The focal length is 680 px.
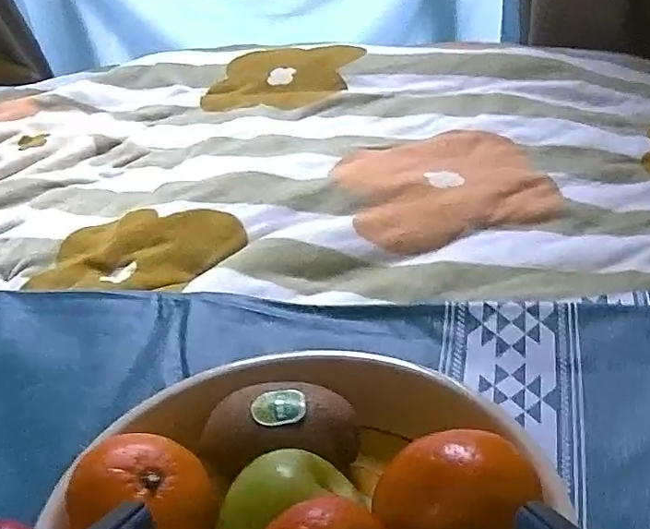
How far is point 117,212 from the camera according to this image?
35.42 inches

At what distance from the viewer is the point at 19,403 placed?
34.0 centimetres

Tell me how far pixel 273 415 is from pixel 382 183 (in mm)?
616

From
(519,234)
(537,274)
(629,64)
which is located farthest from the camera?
(629,64)

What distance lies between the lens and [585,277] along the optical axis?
2.185 ft

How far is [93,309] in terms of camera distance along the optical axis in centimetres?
40.2

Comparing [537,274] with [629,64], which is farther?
[629,64]

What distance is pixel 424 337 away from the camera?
0.352 m

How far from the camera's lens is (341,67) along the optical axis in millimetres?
1155

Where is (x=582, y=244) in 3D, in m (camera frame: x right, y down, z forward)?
(0.279, -0.027, 0.714)

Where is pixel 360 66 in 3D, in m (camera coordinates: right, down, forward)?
(0.061, -0.341, 1.152)

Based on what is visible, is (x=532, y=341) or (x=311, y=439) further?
(x=532, y=341)

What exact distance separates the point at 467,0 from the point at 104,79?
0.810 metres

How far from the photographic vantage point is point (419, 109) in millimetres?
1012

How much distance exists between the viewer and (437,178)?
84.3cm

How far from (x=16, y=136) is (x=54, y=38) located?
0.675 meters

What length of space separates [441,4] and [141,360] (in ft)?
4.421
